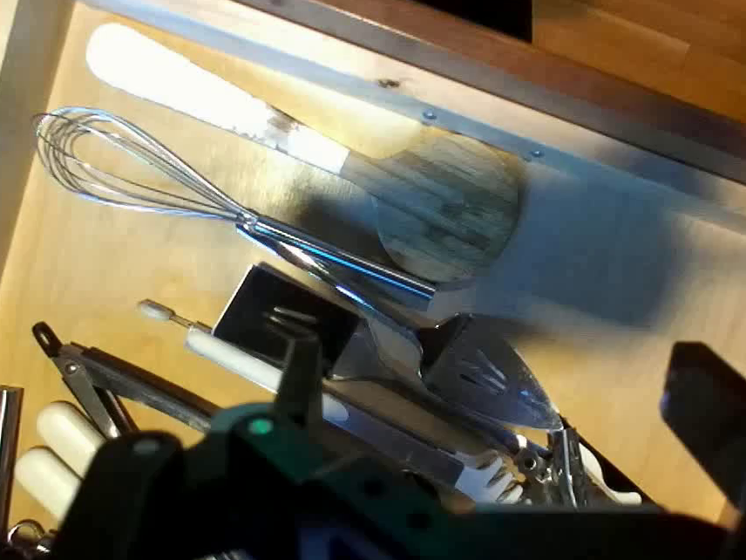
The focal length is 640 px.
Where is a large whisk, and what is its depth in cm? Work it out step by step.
Location: (71, 124)
Edge pixels: (34, 129), (429, 298)
Apparent size = √((429 − 34)² + (298 − 129)²) = 430 px
Physical size ≈ 29.2 cm
Depth = focal length × physical size ÷ apparent size = 640 × 29.2 ÷ 430 = 43.5 cm
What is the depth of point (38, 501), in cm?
46.2
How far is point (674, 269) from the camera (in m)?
0.470
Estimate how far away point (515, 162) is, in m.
0.449
